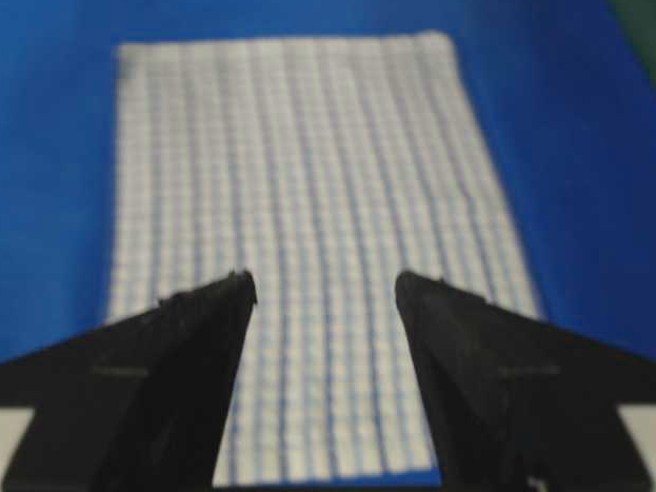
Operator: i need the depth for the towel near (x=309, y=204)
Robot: 0.473 metres from the camera.
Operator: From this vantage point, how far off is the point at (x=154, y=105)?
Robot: Depth: 0.517 metres.
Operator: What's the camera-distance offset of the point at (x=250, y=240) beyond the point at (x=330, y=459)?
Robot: 0.081 metres more distance.
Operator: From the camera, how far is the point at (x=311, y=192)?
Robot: The point at (x=311, y=192) sits about 0.479 metres away.
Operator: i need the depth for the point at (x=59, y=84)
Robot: It's 0.524 metres away.
